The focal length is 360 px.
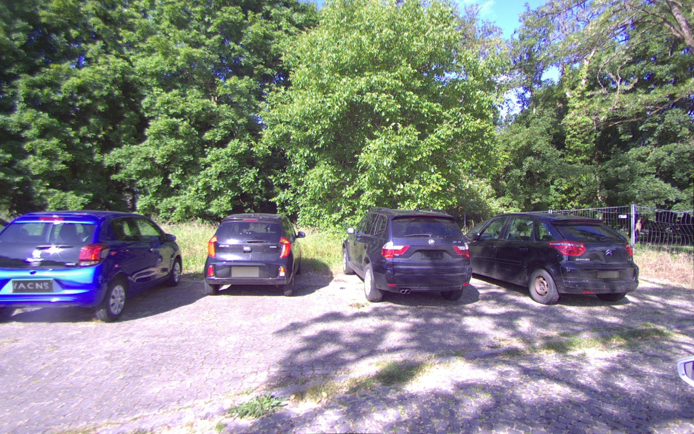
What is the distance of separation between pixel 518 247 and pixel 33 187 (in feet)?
64.2

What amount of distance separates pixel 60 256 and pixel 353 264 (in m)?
5.26

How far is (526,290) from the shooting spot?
758 cm

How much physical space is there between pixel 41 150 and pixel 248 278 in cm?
1577

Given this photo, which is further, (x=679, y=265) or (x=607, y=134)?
(x=607, y=134)

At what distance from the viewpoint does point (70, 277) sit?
4.43 m

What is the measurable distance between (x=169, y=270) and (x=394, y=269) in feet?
14.8

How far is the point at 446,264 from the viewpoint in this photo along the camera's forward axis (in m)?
5.89

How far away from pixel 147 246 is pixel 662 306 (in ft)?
30.6

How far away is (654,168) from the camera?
25015 mm

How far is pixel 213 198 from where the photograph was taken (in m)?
17.0

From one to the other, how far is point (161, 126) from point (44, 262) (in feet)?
43.6

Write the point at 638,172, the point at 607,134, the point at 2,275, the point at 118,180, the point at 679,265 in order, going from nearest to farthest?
the point at 2,275, the point at 679,265, the point at 118,180, the point at 638,172, the point at 607,134

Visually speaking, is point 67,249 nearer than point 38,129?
Yes

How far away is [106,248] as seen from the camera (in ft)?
16.0

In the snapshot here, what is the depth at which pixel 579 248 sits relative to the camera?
20.6 feet

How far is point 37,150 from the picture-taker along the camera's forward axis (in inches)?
616

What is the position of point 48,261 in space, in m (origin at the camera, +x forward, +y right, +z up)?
(4.53, -3.83, -0.51)

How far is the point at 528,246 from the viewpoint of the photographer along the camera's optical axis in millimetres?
6843

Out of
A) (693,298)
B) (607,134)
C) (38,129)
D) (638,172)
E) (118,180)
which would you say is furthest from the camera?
(607,134)

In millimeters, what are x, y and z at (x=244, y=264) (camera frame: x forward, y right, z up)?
(6152, -1821, -744)

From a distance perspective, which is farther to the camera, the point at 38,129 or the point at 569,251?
the point at 38,129

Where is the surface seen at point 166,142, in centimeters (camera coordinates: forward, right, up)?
(1617, -831, 338)
